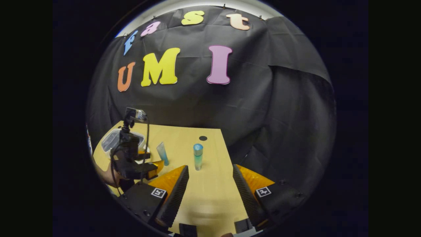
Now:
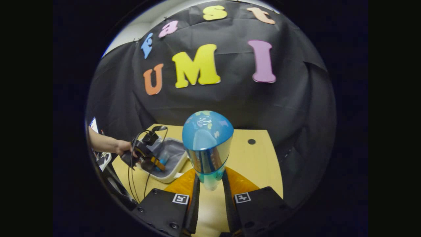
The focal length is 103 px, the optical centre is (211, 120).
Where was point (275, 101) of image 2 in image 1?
[229, 101]
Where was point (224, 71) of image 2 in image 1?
[183, 73]
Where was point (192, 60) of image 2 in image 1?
[158, 61]
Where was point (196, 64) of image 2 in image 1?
[160, 65]
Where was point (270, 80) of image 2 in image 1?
[223, 82]
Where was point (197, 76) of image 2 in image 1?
[158, 76]
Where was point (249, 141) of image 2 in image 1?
[200, 137]
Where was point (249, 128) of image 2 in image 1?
[202, 127]
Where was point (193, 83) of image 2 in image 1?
[155, 82]
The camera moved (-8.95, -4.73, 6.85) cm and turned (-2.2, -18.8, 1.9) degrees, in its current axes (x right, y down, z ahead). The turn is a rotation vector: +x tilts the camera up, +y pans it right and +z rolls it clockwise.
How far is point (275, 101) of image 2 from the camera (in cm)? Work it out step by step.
Same point in image 1: (229, 101)
Lens distortion: too large to triangulate
Depth by eye ~ 65.1 cm
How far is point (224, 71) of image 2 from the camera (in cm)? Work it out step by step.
Same point in image 1: (183, 73)
Lens distortion: too large to triangulate
Depth by eye ~ 63.8 cm
